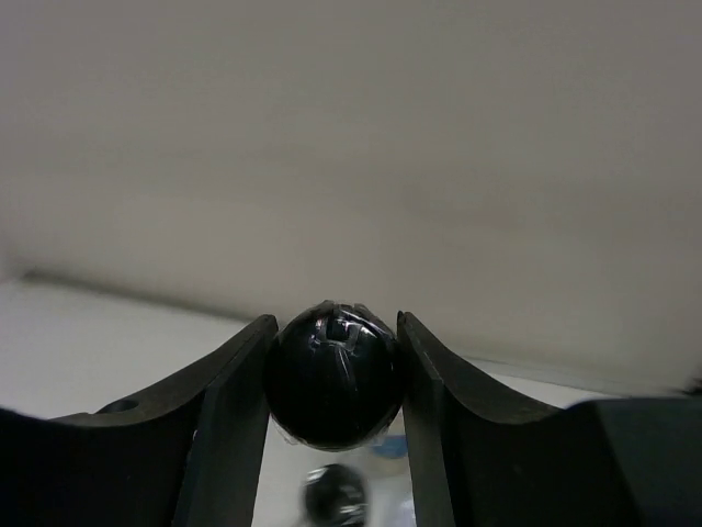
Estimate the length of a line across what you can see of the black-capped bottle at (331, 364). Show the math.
Physical span ≈ 4.4 cm
Endpoints: (326, 302), (339, 451)
Span in the image = √((339 − 326)² + (451 − 302)²) = 150 px
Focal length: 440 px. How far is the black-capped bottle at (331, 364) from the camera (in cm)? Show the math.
Depth = focal length × physical span / span in the image = 440 × 4.4 / 150 = 12.9 cm
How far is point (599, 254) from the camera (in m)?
0.511
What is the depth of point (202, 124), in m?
0.522
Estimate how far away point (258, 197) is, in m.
0.569
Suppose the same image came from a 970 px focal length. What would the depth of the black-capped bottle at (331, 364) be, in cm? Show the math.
Depth = focal length × physical span / span in the image = 970 × 4.4 / 150 = 28.5 cm
